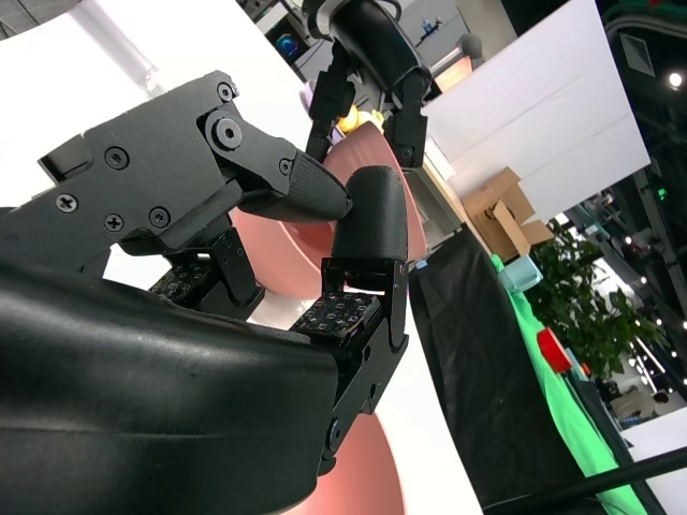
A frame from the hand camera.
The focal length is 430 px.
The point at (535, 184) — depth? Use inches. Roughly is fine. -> 91 in
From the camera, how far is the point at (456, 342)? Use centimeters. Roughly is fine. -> 99 cm
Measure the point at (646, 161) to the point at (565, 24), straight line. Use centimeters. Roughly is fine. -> 90 cm
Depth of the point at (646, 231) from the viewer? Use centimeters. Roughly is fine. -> 418 cm
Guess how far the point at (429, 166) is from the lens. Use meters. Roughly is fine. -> 1.88 m
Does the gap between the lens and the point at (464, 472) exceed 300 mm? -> Yes
